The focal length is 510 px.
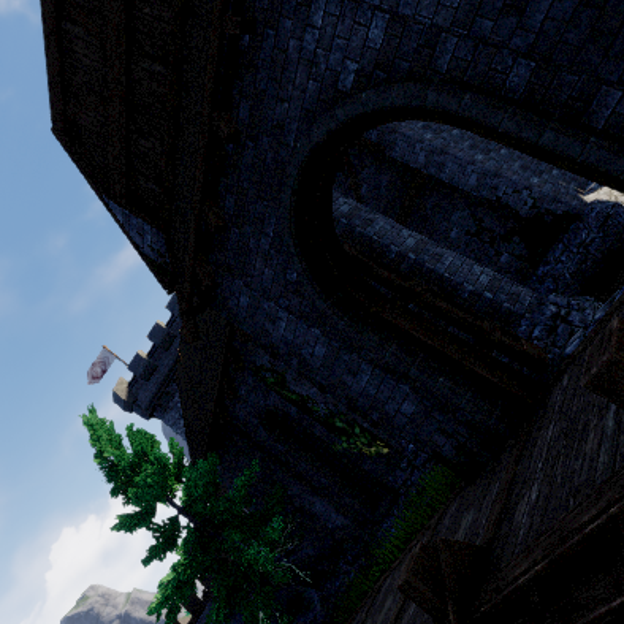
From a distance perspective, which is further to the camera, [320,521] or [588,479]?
[320,521]

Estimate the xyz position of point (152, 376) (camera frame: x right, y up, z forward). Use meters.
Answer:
(-11.42, -4.42, 35.83)

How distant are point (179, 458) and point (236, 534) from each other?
2.84m

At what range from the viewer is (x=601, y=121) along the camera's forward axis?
15.1 feet

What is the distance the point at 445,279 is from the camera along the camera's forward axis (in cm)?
973

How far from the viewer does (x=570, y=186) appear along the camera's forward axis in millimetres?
14437

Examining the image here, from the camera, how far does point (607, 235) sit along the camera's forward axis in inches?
497

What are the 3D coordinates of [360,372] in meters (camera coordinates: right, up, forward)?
(0.68, -0.85, 7.79)

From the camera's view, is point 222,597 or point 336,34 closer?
point 336,34

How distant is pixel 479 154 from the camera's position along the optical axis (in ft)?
45.8

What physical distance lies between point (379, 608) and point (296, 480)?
21.5 ft

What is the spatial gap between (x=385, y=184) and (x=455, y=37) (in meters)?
10.8

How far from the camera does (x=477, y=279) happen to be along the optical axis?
9.74 metres

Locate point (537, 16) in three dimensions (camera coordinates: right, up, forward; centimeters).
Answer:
(194, 257, 434)

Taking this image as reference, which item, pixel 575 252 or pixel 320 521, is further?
pixel 320 521

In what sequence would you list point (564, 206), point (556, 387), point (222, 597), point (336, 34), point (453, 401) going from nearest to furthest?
point (336, 34) < point (556, 387) < point (453, 401) < point (564, 206) < point (222, 597)

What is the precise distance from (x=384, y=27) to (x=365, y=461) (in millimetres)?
11147

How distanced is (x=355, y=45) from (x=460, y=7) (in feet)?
3.70

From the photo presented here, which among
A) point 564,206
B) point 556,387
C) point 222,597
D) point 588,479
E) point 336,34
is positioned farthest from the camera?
point 222,597

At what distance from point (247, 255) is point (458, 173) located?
27.4 feet

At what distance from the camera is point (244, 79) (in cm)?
614

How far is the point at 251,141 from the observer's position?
6.61 metres

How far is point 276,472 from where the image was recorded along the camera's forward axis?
1619 centimetres
